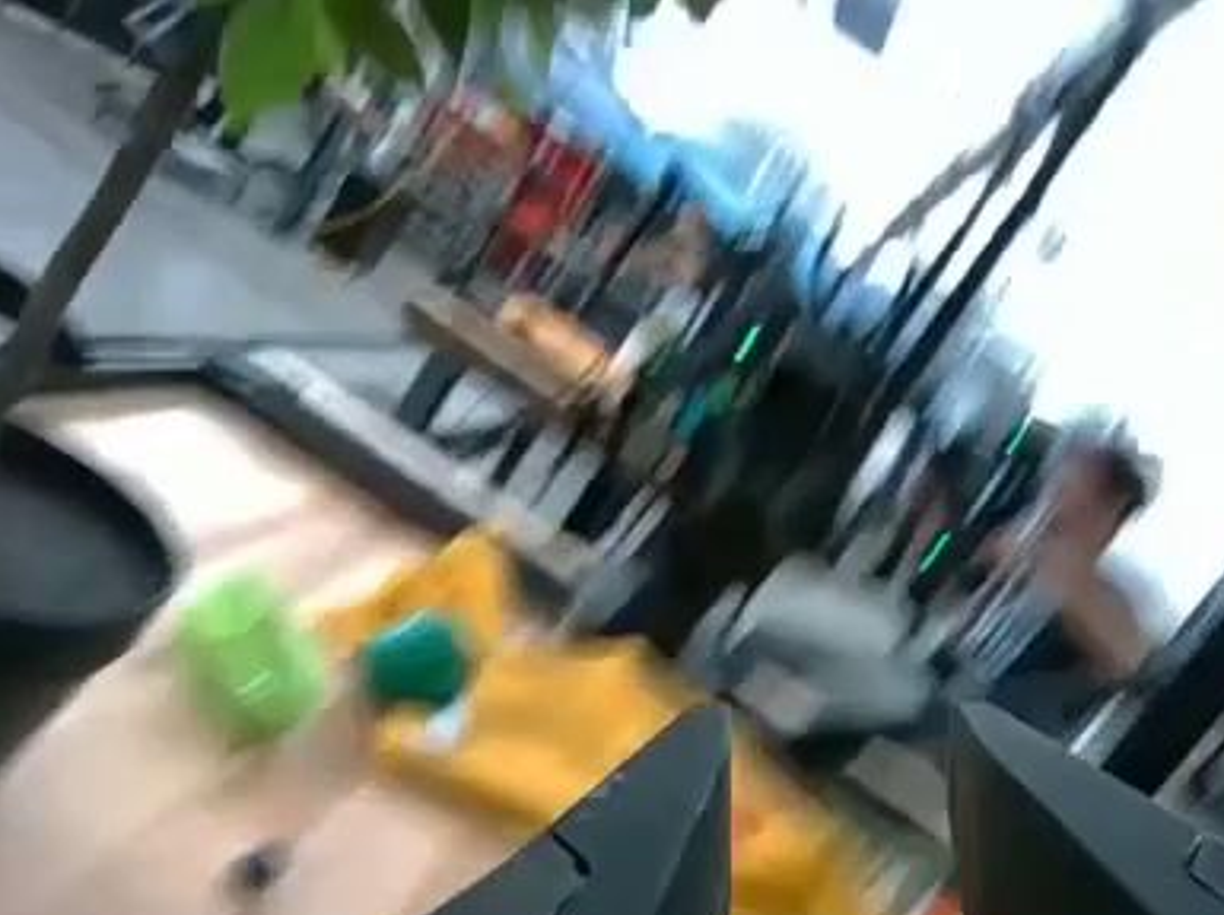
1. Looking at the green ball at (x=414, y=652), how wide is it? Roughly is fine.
2 in.
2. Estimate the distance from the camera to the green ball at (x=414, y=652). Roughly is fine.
20 in.
